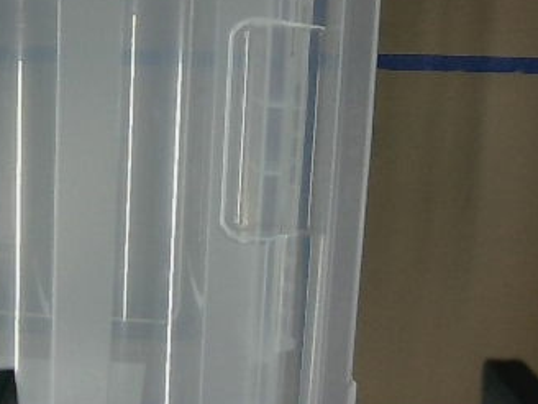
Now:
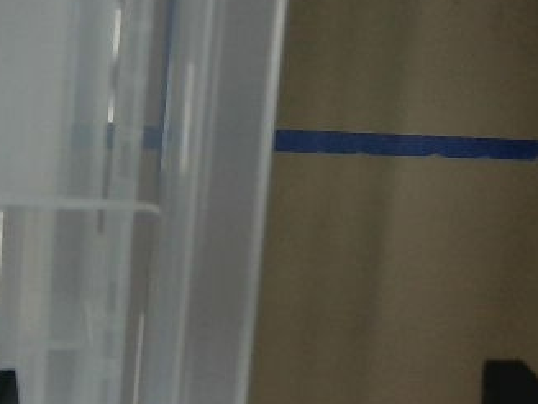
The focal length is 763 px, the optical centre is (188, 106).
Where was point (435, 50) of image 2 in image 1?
out of view
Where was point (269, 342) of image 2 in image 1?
[395, 214]
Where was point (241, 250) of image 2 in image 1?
[372, 143]
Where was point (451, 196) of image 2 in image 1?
[533, 103]
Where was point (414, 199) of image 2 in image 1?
[503, 105]
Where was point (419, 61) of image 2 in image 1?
[501, 2]
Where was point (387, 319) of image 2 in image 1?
[486, 198]
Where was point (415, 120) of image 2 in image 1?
[501, 46]
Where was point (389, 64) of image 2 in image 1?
[479, 5]
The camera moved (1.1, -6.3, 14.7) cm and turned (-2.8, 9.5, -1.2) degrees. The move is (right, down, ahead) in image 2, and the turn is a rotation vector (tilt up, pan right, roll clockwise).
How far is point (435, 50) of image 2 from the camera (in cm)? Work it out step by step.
Match in image 1: out of view, so can't triangulate
Estimated depth ≈ 33.9 cm
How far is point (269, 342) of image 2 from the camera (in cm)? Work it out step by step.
Match in image 1: (395, 214)
Lens distortion: small
Without the rotation = (395, 214) rotated by (2.8, -9.5, 1.2) degrees = (261, 176)
Disparity in y = 176 - 342 = -166 px
Pixels from centre = 176 - 106 = 70 px
Depth = (focal length · move down - pixels from centre · move ahead) / disparity = (763 · (-6.3) - 70 · 14.7) / (-166) = (-4806.9 - 1029) / (-166) = -5835.9 / (-166) = 35.2 cm
